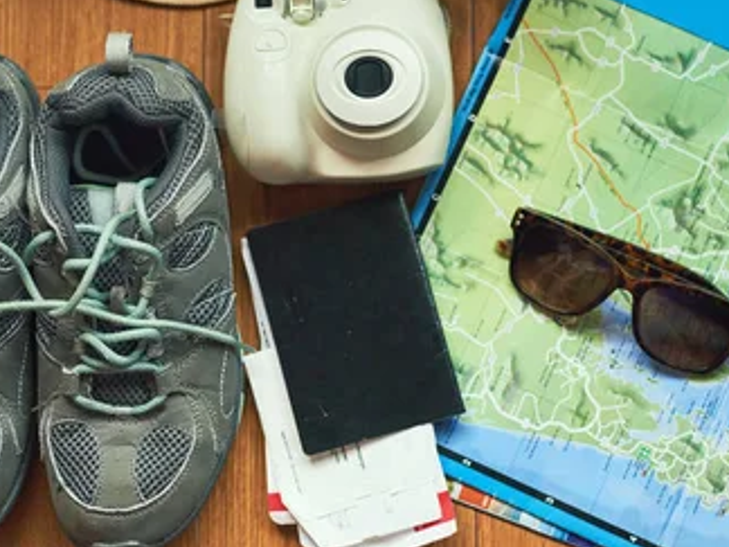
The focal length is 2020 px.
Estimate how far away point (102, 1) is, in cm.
112.0
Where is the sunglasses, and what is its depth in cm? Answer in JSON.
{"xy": [651, 280], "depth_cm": 107.8}
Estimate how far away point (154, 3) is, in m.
1.11
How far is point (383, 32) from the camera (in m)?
1.03
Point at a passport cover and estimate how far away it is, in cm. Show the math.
Location: (354, 323)
Endpoints: (320, 212), (385, 433)
Apparent size = sqrt((385 - 320)^2 + (433 - 212)^2) = 230 px
Real size ≈ 12.4 cm
Distance from the camera = focal length * real size / apparent size = 2020 * 12.4 / 230 = 108.9 cm
